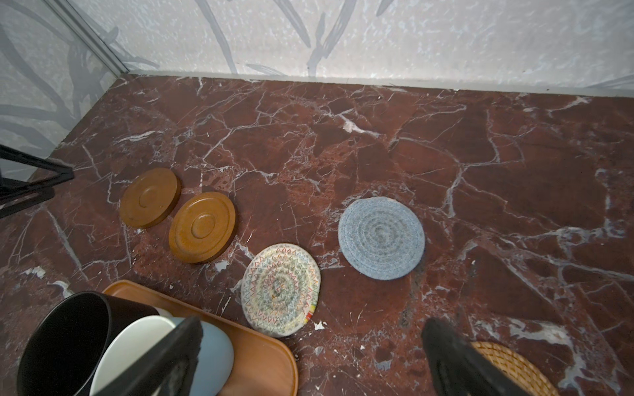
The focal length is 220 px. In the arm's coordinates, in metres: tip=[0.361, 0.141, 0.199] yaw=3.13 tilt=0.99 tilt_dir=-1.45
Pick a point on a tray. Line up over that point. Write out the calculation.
Tray: pixel (265, 366)
Where the gripper would land: (339, 331)
Offset right in the picture ≈ -0.086 m
Offset up in the picture ≈ -0.032 m
Picture right, in the arm's axes = (cos(yaw), sin(yaw)) = (cos(3.13), sin(3.13)) = (-1.000, 0.012)
Picture up, in the arm's axes = (-sin(yaw), cos(yaw)) = (-0.012, -1.000)
Move = offset right × picture right + offset up × picture up = -0.086 × (-1.000, 0.012) + (-0.032) × (-0.012, -1.000) = (0.086, 0.031) m
New position = tip + move = (0.361, 0.141) + (0.086, 0.031) = (0.447, 0.172) m
Length of the move = √(0.086² + 0.031²) = 0.091 m
Lined up before the move (within 0.02 m)? 0.091 ≥ 0.02, so no
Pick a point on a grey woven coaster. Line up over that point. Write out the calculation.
Grey woven coaster: pixel (381, 235)
Where the gripper would land: (339, 331)
Offset right in the picture ≈ 0.063 m
Offset up in the picture ≈ 0.101 m
Picture right, in the arm's axes = (cos(yaw), sin(yaw)) = (cos(3.13), sin(3.13)) = (-1.000, 0.012)
Picture up, in the arm's axes = (-sin(yaw), cos(yaw)) = (-0.012, -1.000)
Move = offset right × picture right + offset up × picture up = 0.063 × (-1.000, 0.012) + 0.101 × (-0.012, -1.000) = (-0.064, -0.100) m
New position = tip + move = (0.361, 0.141) + (-0.064, -0.100) = (0.297, 0.041) m
Length of the move = √((-0.064)² + (-0.100)²) = 0.119 m
Lined up before the move (within 0.02 m)? 0.119 ≥ 0.02, so no
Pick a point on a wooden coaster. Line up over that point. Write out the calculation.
Wooden coaster: pixel (150, 197)
Where the gripper would land: (339, 331)
Offset right in the picture ≈ -0.315 m
Offset up in the picture ≈ 0.196 m
Picture right, in the arm's axes = (cos(yaw), sin(yaw)) = (cos(3.13), sin(3.13)) = (-1.000, 0.012)
Picture up, in the arm's axes = (-sin(yaw), cos(yaw)) = (-0.012, -1.000)
Move = offset right × picture right + offset up × picture up = -0.315 × (-1.000, 0.012) + 0.196 × (-0.012, -1.000) = (0.313, -0.200) m
New position = tip + move = (0.361, 0.141) + (0.313, -0.200) = (0.674, -0.059) m
Length of the move = √(0.313² + (-0.200)²) = 0.371 m
Lined up before the move (within 0.02 m)? 0.371 ≥ 0.02, so no
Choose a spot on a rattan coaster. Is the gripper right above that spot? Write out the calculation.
Rattan coaster: pixel (282, 277)
Where the gripper would land: (339, 331)
Offset right in the picture ≈ -0.069 m
Offset up in the picture ≈ 0.058 m
Picture right, in the arm's axes = (cos(yaw), sin(yaw)) = (cos(3.13), sin(3.13)) = (-1.000, 0.012)
Picture up, in the arm's axes = (-sin(yaw), cos(yaw)) = (-0.012, -1.000)
Move = offset right × picture right + offset up × picture up = -0.069 × (-1.000, 0.012) + 0.058 × (-0.012, -1.000) = (0.068, -0.059) m
New position = tip + move = (0.361, 0.141) + (0.068, -0.059) = (0.429, 0.082) m
Length of the move = √(0.068² + (-0.059)²) = 0.090 m
Lined up (within 0.02 m)? 0.090 ≥ 0.02, so no
